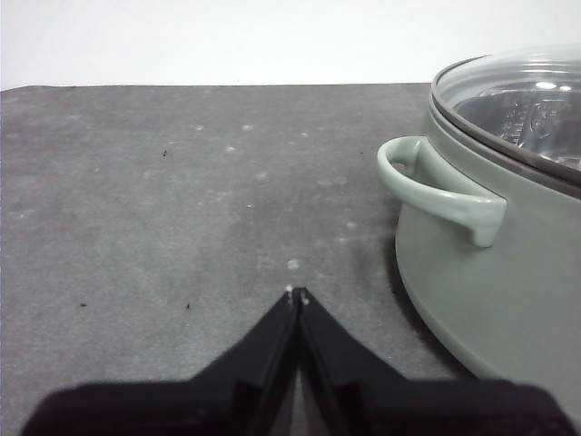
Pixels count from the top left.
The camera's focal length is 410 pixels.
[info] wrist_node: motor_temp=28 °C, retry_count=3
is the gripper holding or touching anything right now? no, the gripper doesn't seem to be holding or touching anything.
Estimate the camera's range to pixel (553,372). 176mm
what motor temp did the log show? the log shows a motor temp of 28 °C.
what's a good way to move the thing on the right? use the side handle, keep it level
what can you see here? a pale grey-green pot with a side handle and a clear lid, on a speckled grey surface, with dark gripper fingers at the bottom.
